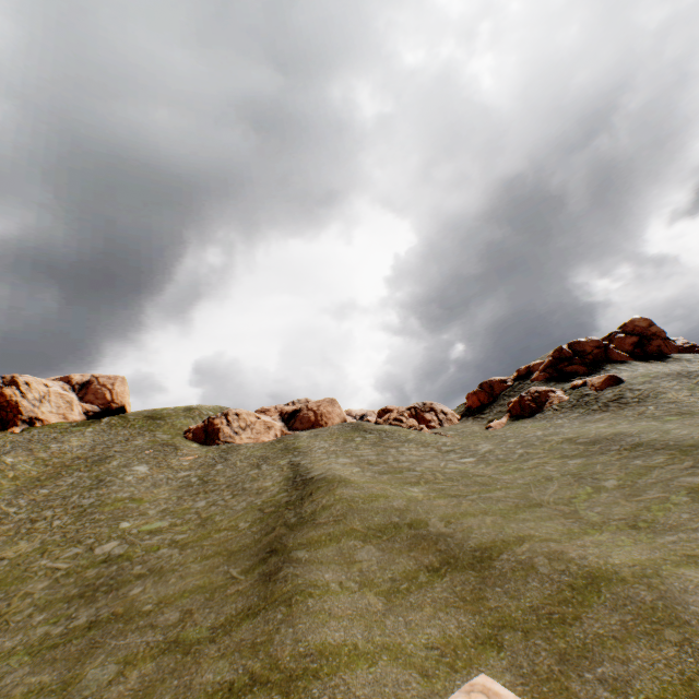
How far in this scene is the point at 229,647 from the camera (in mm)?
9648

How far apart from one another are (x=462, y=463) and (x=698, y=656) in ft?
66.6

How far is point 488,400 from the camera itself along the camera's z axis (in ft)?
179

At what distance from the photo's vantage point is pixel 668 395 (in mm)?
30266

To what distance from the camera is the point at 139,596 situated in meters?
14.3

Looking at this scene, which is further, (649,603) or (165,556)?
(165,556)

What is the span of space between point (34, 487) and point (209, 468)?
15.3m

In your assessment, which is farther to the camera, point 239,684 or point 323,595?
point 323,595

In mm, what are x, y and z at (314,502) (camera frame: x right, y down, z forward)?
(-1947, 8418, 19172)

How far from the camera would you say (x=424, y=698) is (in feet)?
23.5

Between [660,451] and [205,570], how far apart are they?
76.8 ft

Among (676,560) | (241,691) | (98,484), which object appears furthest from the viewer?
(98,484)

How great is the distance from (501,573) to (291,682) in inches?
267

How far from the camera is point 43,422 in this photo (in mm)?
60281

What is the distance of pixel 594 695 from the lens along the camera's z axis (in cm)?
669

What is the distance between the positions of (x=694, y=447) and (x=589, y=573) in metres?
13.3

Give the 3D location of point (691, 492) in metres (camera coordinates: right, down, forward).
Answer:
(13.42, 5.59, 13.70)

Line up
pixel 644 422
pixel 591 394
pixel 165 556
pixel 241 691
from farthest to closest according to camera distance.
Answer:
1. pixel 591 394
2. pixel 644 422
3. pixel 165 556
4. pixel 241 691

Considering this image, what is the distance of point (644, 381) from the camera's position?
113ft

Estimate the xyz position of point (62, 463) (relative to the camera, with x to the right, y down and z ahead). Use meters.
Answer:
(-33.76, 13.44, 41.16)

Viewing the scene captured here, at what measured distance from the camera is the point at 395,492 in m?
19.5

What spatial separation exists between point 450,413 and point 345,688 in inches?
1952

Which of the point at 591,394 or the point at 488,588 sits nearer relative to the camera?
the point at 488,588
